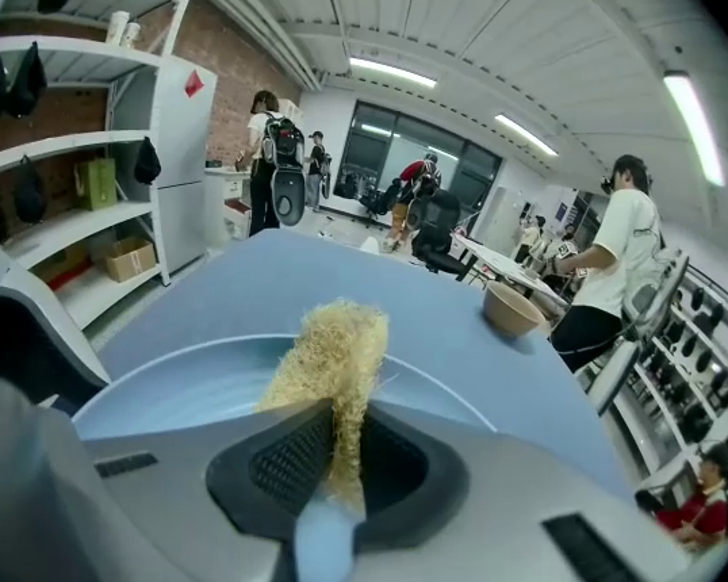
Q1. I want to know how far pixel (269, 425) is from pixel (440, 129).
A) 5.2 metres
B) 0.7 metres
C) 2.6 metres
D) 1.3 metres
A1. A

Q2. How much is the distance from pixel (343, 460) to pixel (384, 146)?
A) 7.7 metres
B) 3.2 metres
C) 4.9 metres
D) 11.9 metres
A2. C

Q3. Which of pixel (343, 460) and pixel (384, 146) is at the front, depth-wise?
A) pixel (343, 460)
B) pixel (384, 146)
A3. A

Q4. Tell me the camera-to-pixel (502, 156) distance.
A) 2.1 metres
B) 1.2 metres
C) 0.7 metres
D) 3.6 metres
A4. D

